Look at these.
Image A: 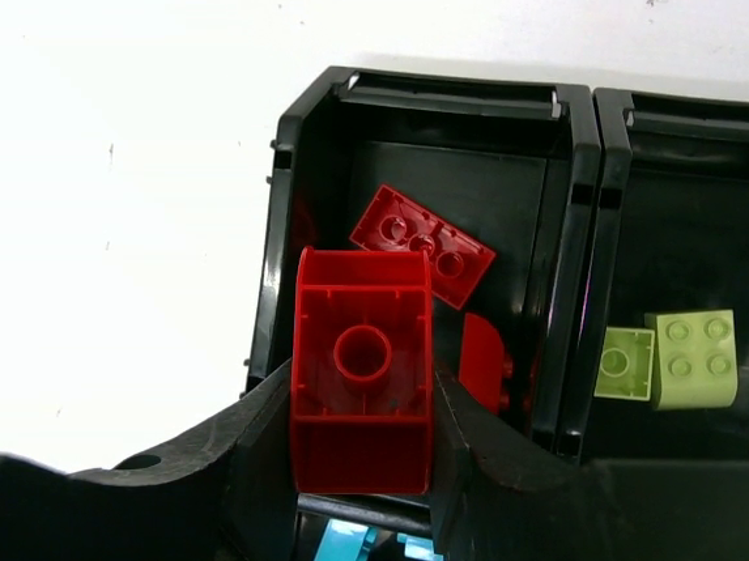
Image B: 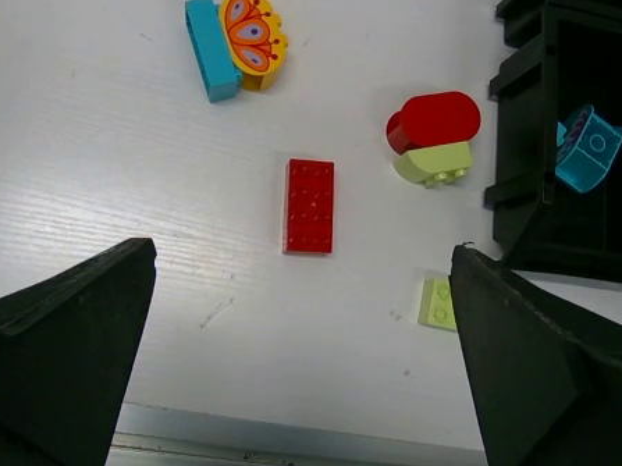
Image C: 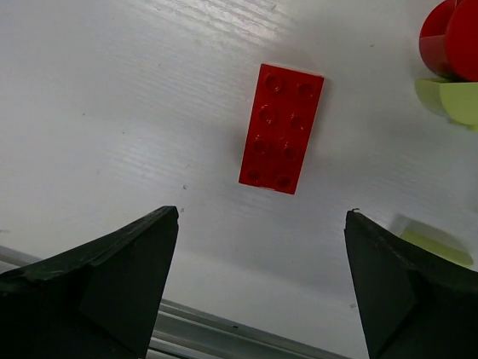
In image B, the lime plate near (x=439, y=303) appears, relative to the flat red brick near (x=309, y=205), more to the right.
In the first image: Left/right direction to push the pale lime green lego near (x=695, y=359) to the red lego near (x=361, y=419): left.
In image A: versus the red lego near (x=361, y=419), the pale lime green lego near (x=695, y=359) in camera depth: farther
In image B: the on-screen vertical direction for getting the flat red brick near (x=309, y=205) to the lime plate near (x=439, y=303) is down
